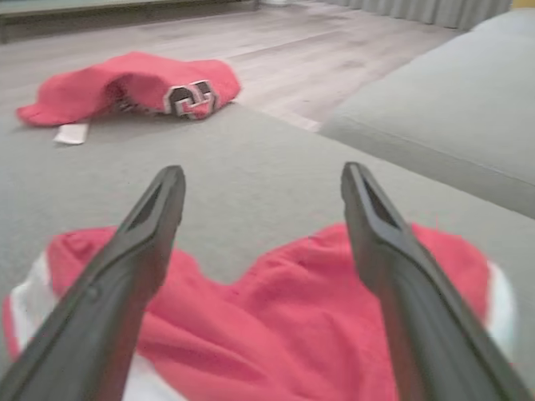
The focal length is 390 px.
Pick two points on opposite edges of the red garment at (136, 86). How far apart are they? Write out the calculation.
True size ≈ 26.0 cm
Endpoints: (38, 91), (238, 82)
Apparent size = √((238 − 38)² + (91 − 82)²) = 200 px
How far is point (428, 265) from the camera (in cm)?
7.4
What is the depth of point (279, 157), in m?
0.393
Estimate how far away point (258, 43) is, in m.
2.341
